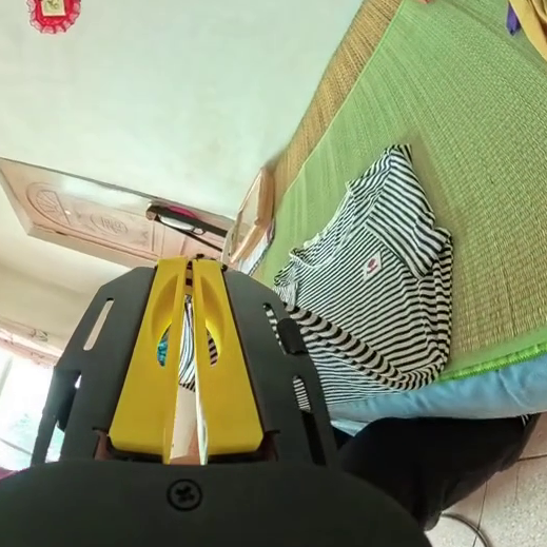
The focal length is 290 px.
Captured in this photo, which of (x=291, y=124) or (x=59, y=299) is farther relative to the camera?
(x=59, y=299)

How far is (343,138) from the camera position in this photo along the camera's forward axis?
31.85 inches

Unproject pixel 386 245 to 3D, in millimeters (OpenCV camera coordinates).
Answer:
(202, -48, 515)

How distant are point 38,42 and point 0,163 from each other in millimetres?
1215

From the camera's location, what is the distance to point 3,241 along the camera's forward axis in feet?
7.745

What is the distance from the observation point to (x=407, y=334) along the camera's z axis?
41.1 cm

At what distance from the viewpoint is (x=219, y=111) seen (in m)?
1.204

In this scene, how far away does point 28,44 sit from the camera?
2.526ft

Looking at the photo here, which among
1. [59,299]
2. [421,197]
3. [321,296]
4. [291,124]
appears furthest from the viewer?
[59,299]

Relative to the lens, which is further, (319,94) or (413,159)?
(319,94)

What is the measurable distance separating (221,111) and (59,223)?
2013mm

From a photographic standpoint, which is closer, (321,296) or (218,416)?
(218,416)

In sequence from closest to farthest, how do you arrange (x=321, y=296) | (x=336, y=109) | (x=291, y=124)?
(x=321, y=296) → (x=336, y=109) → (x=291, y=124)

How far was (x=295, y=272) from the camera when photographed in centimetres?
89.6

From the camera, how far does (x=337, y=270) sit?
0.674 m

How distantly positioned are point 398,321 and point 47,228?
9.942ft

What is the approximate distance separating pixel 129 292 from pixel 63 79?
159.9cm

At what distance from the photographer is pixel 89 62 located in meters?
0.927

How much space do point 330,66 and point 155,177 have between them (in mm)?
1149

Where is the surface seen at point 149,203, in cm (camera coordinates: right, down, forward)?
(-82.5, -48.1, 182.4)

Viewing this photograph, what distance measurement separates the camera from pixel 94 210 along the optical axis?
76.54 inches

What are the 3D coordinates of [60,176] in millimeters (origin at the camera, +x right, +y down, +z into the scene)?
(-1441, -699, 1595)

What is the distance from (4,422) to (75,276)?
229.6 centimetres
